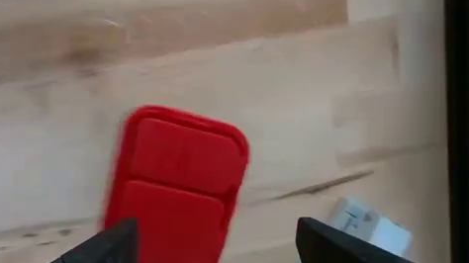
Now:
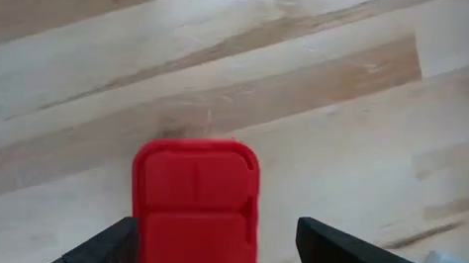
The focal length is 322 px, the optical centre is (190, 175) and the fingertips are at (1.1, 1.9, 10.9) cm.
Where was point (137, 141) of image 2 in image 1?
[47, 60]
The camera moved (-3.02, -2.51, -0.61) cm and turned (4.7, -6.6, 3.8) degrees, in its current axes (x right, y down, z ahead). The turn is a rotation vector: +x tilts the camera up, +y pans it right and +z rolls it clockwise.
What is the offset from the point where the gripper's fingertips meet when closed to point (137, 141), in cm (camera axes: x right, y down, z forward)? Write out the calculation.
Match in image 1: (47, 60)
Lens distortion: small
With the camera's turn undone = (47, 60) rotated by (-4.7, 6.6, -3.8) degrees = (86, 101)
Shift in x = 86 - 137 = -51 px
Pixels from centre = 86 - 190 = -104 px
Depth = (focal length × move right - pixels from centre × move ahead) / shift = (322 × (-3.02) - (-104) × (-0.61)) / (-51) = (-972.44 - 63.44) / (-51) = -1035.88 / (-51) = 20.3 cm
Right of the camera = (x - centre x) × depth / focal length = (137 - 190) × 20.3 / 322 = -3.3 cm
Down from the camera = (y - centre y) × depth / focal length = (141 - 175) × 20.3 / 322 = -2.1 cm
Offset = (right, down, depth) - fingertips = (-3.3, -2.1, 20.3) - (1.1, 1.9, 10.9) = (-4.4, -4.0, 9.4) cm
Between the fingers? no
